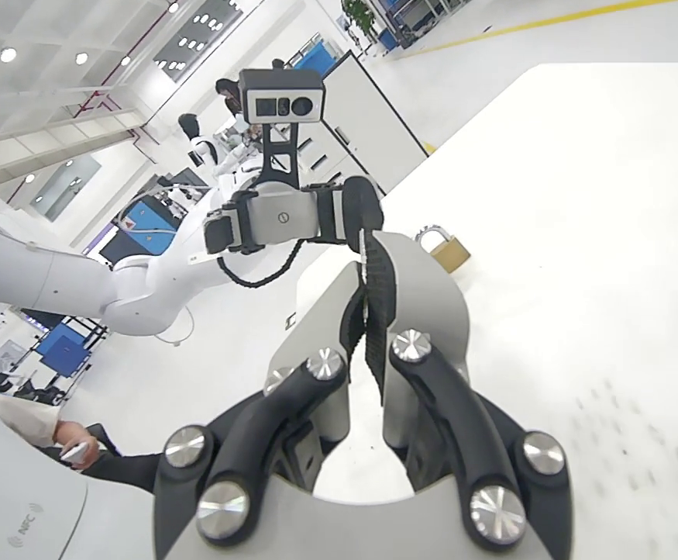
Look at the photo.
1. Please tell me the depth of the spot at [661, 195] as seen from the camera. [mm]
approx. 277 millimeters
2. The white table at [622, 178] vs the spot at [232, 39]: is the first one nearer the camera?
yes
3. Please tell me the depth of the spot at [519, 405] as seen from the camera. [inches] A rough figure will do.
approx. 10 inches
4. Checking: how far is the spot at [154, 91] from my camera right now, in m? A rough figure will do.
approx. 6.26 meters
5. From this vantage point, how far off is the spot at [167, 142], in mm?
approx. 6418 millimeters
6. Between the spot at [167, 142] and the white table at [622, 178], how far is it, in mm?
approx. 7300 millimeters
